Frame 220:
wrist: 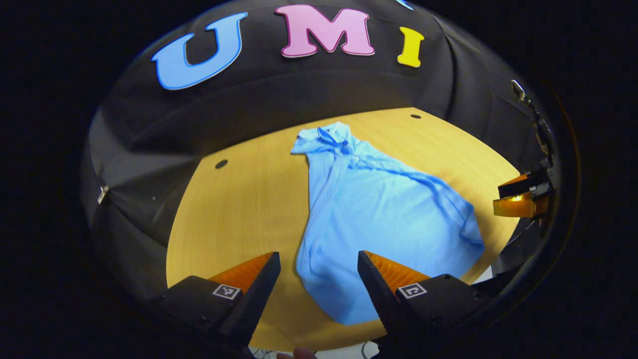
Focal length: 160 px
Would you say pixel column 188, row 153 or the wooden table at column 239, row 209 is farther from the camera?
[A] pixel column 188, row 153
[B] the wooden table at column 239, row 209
A
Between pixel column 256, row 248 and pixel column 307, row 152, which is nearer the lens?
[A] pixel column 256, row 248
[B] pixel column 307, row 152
A
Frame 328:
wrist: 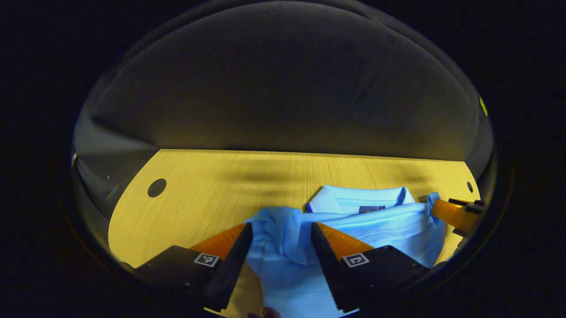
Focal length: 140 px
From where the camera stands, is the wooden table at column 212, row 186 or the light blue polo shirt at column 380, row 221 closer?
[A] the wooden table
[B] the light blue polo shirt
B
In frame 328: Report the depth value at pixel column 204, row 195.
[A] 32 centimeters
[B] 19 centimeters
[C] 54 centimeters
B
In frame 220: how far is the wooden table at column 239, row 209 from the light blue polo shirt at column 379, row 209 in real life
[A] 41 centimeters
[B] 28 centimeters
B
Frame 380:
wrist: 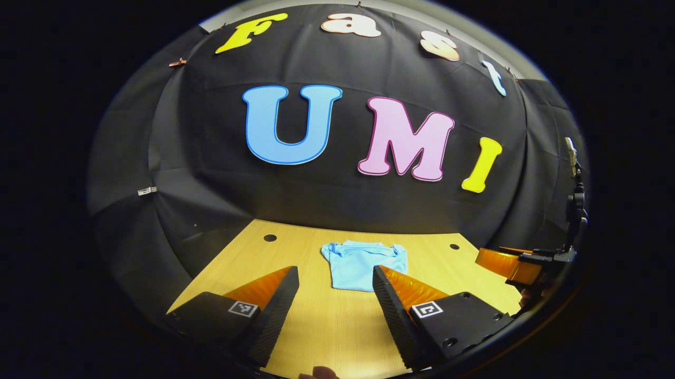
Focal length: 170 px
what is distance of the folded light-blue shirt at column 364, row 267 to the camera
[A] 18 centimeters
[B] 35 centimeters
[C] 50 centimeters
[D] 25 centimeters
C
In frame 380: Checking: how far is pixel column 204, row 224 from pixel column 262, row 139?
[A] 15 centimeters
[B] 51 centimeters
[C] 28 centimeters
B
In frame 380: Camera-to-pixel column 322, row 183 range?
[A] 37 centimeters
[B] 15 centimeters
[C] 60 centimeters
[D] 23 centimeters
C
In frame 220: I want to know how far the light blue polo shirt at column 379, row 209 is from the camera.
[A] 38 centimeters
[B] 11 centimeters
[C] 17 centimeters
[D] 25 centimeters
D
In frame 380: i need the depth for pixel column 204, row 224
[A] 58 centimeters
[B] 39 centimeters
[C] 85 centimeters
A
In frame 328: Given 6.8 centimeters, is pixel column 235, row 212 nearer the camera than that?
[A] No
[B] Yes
A
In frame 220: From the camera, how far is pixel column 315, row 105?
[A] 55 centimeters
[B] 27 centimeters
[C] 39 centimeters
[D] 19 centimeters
A
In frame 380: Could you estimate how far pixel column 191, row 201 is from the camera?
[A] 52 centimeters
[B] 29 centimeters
A
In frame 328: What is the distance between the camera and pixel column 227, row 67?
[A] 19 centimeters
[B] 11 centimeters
B
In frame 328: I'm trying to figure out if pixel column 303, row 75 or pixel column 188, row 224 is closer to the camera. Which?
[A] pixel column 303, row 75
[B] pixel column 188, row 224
A
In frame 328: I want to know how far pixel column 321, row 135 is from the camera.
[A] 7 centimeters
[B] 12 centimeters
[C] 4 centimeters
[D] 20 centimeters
D
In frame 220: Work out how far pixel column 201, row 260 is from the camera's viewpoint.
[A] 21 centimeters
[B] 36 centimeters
A
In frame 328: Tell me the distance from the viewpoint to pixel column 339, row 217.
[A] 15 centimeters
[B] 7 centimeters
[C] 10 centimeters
A
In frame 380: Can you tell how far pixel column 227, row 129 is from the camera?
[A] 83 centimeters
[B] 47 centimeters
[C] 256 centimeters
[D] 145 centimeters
B
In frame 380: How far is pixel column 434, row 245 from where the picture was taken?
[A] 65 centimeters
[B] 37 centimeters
A
